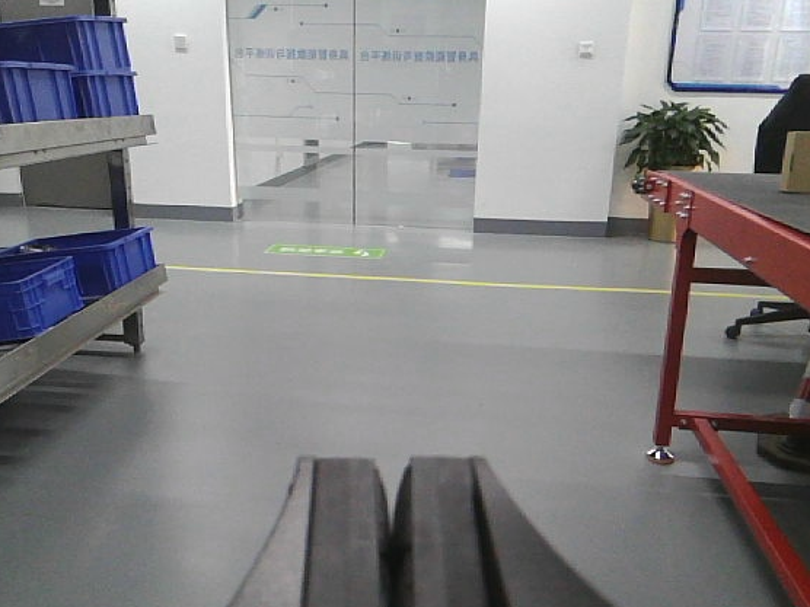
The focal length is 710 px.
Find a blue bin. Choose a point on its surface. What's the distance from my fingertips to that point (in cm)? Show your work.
Where the fingertips would meet: pixel (393, 492), depth ≈ 12.0 cm
Blue bin: pixel (2, 90), depth ≈ 175.0 cm
Forward = object depth − fingertip depth = 175.0 − 12.0 = 163.0 cm
Right of the fingertips ≈ -95.2 cm
Down from the fingertips ≈ -57.8 cm
Distance = √(forward² + right² + down²) = √(163.0² + (-95.2)² + (-57.8)²) = 197.4 cm
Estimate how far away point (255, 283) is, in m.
3.82
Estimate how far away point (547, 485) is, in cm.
192.2
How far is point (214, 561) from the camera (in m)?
1.62
